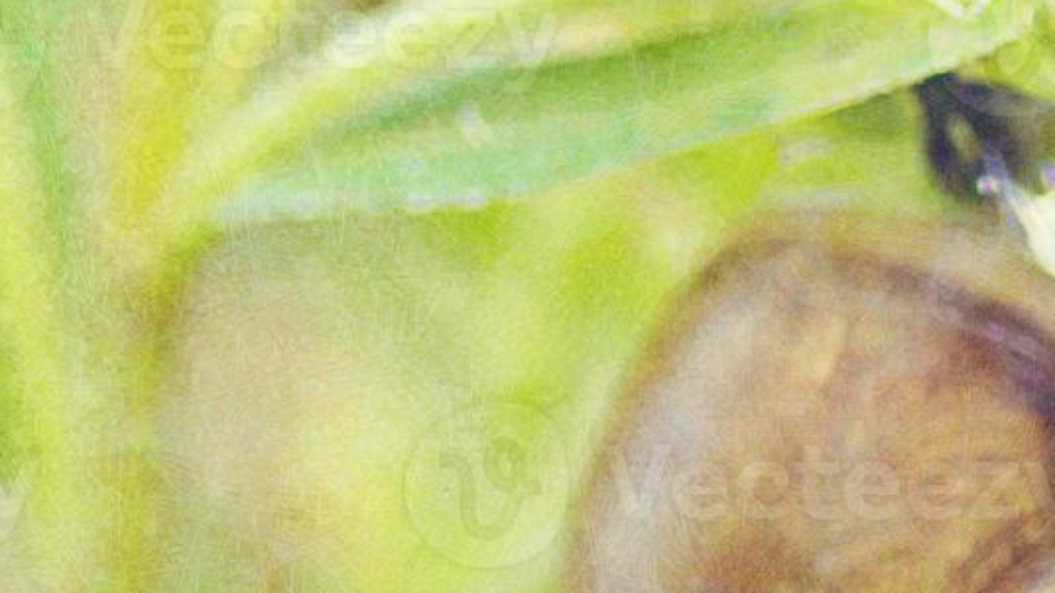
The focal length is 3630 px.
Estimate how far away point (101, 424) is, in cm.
5.4
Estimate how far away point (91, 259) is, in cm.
5.3
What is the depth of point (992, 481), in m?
0.052
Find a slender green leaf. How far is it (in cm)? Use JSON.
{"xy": [622, 105], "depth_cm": 5.2}
